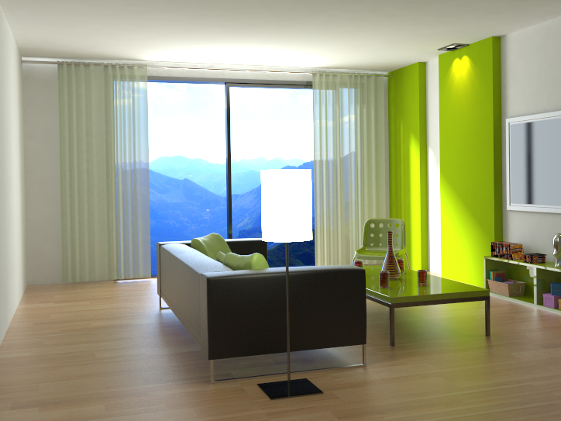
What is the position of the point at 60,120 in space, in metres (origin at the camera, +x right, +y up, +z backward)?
(-2.56, 1.05, -8.07)

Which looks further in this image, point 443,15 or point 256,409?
point 443,15

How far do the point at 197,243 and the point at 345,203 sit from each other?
3.49 meters

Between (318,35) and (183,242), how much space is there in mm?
2471

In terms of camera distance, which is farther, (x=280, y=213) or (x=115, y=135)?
(x=115, y=135)

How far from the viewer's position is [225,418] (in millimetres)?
3484

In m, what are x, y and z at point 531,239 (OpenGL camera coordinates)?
(2.46, -0.28, -6.63)

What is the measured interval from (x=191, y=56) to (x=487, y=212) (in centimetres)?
380

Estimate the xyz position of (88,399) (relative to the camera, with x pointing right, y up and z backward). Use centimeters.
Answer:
(-105, -103, -385)

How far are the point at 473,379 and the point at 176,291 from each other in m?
2.35

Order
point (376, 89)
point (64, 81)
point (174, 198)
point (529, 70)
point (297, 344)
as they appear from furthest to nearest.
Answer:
point (174, 198)
point (376, 89)
point (64, 81)
point (529, 70)
point (297, 344)

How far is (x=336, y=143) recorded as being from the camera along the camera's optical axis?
9.06 m

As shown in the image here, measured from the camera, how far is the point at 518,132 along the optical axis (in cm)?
671

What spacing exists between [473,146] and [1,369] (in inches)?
201

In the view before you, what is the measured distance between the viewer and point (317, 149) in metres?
8.97

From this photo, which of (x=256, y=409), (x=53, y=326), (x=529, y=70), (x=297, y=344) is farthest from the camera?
(x=529, y=70)

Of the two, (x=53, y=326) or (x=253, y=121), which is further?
(x=253, y=121)

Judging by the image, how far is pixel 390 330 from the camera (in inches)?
191

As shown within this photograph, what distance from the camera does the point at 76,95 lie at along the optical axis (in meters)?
8.11

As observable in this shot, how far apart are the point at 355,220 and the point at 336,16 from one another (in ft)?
11.9

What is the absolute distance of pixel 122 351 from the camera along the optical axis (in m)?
4.90

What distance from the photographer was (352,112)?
29.8 ft

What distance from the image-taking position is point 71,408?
3.71m
